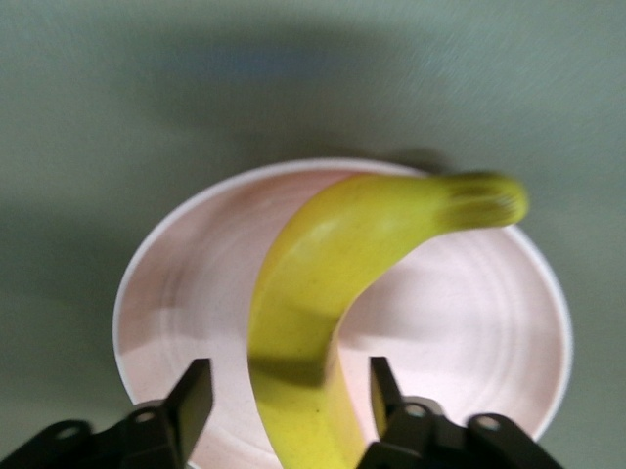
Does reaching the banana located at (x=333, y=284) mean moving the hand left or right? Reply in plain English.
Measured against the claw, the banana located at (x=333, y=284) lies right.
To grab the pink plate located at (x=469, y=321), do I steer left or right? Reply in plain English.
Relative to my fingers, the pink plate located at (x=469, y=321) is on my right.
